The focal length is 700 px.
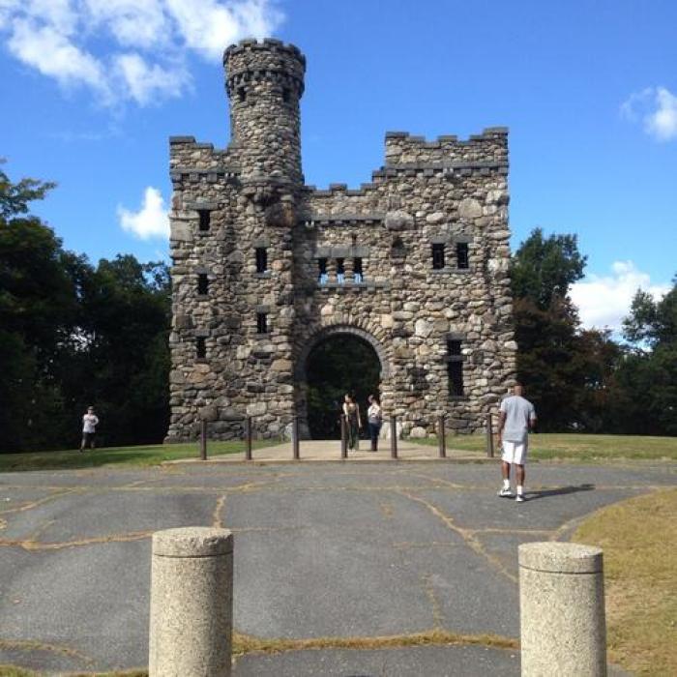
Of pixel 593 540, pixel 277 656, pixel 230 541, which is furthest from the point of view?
pixel 593 540

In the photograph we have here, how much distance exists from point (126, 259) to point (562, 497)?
46731 millimetres

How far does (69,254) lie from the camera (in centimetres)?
4131

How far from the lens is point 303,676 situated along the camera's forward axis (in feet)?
15.9

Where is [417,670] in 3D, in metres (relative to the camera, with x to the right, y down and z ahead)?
(0.56, 2.35, 4.93)

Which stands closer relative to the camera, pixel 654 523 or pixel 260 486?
pixel 654 523

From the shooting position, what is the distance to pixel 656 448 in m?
17.7

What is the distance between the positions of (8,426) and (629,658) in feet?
108

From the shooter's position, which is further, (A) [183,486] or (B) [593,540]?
(A) [183,486]

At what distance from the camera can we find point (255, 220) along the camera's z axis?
24.0m

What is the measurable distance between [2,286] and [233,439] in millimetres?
15474

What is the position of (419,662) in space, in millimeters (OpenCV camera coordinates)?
(589, 2359, 5074)

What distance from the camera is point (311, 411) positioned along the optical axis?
152 ft

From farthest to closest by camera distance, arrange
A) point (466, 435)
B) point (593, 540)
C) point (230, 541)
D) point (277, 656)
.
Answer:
point (466, 435), point (593, 540), point (277, 656), point (230, 541)

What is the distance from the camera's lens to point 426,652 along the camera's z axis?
5246 mm

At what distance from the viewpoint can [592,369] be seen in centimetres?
4259

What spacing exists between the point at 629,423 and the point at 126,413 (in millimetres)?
35924

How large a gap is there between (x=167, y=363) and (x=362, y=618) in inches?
1374

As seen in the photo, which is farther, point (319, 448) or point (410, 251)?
point (410, 251)

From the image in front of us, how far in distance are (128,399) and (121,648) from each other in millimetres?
36021

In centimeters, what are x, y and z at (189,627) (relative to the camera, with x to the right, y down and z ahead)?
(-90, 174, 420)

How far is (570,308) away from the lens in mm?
44312

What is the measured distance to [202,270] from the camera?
2392cm
